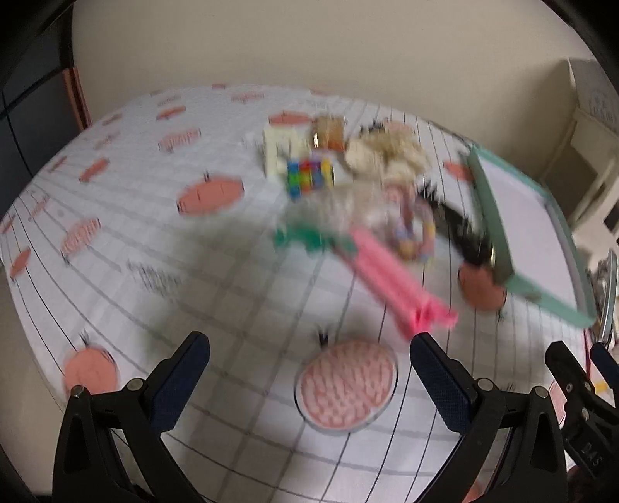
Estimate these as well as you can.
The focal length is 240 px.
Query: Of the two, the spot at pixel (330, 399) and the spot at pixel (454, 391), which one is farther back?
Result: The spot at pixel (330, 399).
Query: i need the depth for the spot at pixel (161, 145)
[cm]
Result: About 28 cm.
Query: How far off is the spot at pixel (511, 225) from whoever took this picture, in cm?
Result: About 24 cm.
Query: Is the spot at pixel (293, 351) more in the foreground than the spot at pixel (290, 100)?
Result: Yes.
